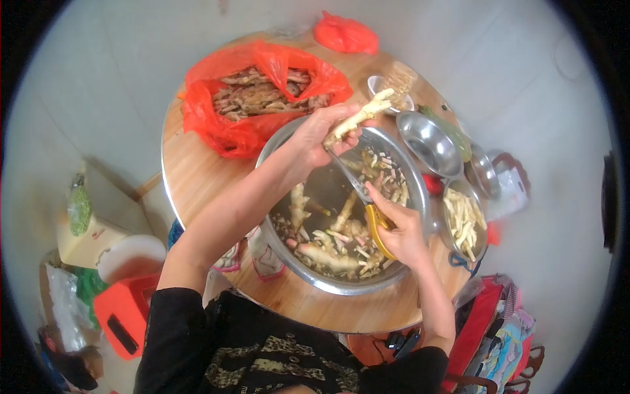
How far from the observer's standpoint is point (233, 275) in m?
0.363

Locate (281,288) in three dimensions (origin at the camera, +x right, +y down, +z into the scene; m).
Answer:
(-0.054, 0.175, 0.377)

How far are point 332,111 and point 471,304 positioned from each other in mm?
1794

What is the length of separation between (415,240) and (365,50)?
961 millimetres

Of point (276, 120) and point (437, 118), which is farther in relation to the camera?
point (437, 118)

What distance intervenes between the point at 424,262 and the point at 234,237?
29.6cm

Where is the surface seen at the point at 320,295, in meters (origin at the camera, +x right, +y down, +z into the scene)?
(0.026, 0.197, 0.389)

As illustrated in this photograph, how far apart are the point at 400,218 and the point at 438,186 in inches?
16.60

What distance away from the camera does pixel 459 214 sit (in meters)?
0.459

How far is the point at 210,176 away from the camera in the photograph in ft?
1.385

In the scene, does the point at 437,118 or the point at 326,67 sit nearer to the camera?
the point at 326,67

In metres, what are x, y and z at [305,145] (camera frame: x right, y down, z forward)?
(-0.004, -0.079, 0.280)

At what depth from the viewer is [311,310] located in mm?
374

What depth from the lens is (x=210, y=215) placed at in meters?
0.234

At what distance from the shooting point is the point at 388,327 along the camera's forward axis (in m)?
0.393

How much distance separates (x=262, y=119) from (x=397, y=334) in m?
0.940

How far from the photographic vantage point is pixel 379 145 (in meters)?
0.458

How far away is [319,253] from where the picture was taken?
345 mm

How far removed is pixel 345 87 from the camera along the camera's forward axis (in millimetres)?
434

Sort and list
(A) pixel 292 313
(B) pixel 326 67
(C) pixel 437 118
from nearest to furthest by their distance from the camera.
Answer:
(A) pixel 292 313
(B) pixel 326 67
(C) pixel 437 118

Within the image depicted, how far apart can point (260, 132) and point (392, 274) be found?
38.8 centimetres

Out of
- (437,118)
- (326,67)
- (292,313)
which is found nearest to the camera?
(292,313)
